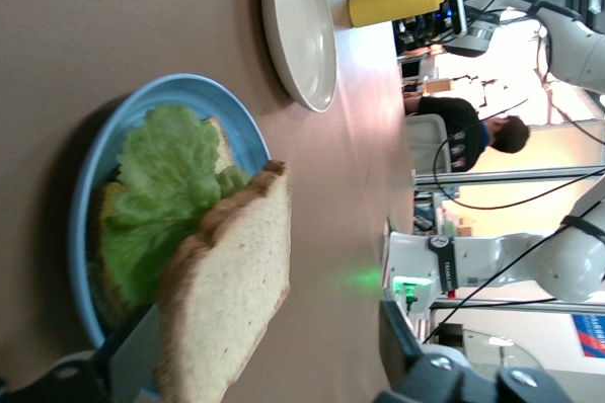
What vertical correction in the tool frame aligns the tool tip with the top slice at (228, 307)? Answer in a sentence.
The TCP, moving up or down in gripper coordinates to center on the top slice at (228, 307), needs to go 2.3 centimetres down.
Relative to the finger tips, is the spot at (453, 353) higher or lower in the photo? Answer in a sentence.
The spot at (453, 353) is lower in the photo.
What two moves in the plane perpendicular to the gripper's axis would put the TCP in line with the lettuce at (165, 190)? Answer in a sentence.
Lining the jaws up with the lettuce at (165, 190) requires a translation of 6.5 centimetres to the left and 4.1 centimetres up.
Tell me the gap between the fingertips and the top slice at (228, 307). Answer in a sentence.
Measured from the fingertips, the top slice at (228, 307) is 6.5 centimetres away.
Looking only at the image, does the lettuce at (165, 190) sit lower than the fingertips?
No.
